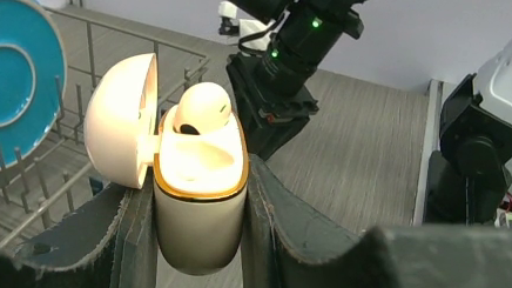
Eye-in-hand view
1. Horizontally speaking, is the lid @ (121, 112) right of the tool tip? (yes/no)
No.
2. How far apart are the jaw tips and the charging case @ (200, 176)? No need to be exact.
Approximately 45 millimetres.
3. how far left-right is the white earbud relative to the hand
No need to be exact.
Roughly 2 millimetres to the right.
